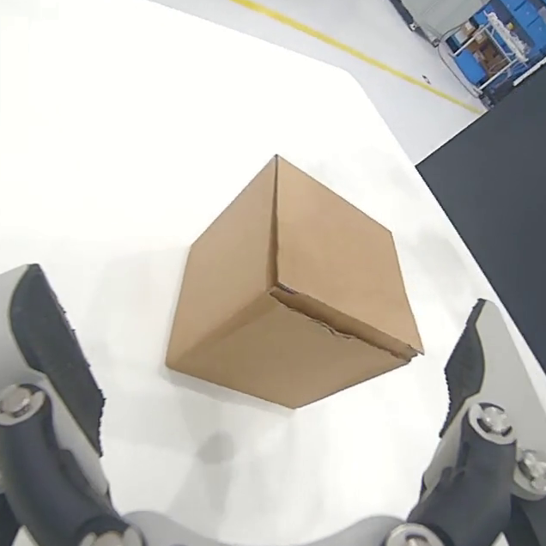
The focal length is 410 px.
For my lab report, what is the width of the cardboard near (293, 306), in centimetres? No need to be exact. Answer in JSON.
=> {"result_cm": 12}
